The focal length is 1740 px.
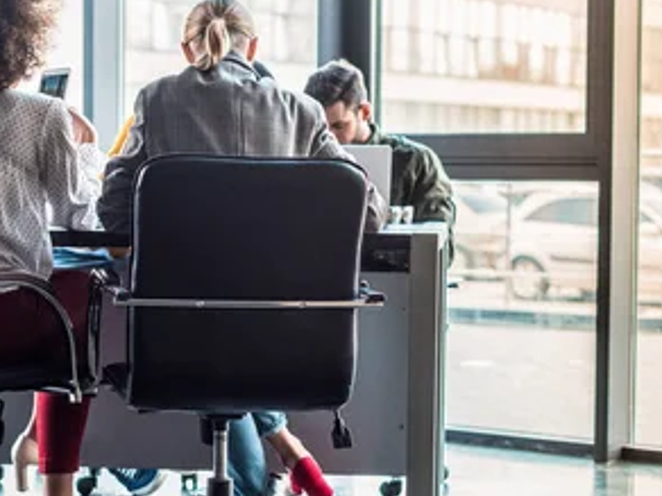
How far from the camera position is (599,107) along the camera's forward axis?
5511mm

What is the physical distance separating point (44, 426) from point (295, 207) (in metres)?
0.90

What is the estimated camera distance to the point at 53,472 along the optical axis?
12.1 feet

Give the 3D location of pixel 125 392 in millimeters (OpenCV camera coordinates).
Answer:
(-383, 271, 3232)

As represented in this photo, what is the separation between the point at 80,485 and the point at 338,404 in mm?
1682

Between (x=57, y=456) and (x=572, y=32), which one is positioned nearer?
(x=57, y=456)

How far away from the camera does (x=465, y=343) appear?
5.96 metres

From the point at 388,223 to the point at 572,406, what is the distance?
1.90 metres

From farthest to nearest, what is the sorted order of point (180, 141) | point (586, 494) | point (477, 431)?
point (477, 431), point (586, 494), point (180, 141)

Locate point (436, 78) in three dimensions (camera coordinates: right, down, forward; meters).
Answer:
(0.36, -0.57, 5.91)

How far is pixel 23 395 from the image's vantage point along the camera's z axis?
433cm

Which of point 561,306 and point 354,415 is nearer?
point 354,415

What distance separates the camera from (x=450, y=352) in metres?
5.97

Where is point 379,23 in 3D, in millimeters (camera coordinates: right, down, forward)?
(165, -765, 5958)

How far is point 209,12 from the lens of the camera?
3.66m

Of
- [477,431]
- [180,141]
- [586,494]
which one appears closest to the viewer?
[180,141]

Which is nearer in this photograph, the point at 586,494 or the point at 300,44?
the point at 586,494

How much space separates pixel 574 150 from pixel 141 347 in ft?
8.85

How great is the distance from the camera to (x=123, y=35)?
659 cm

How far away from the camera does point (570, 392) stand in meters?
5.75

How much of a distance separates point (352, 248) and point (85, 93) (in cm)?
352

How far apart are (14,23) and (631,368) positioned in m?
2.79

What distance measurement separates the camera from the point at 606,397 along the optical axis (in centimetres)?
551
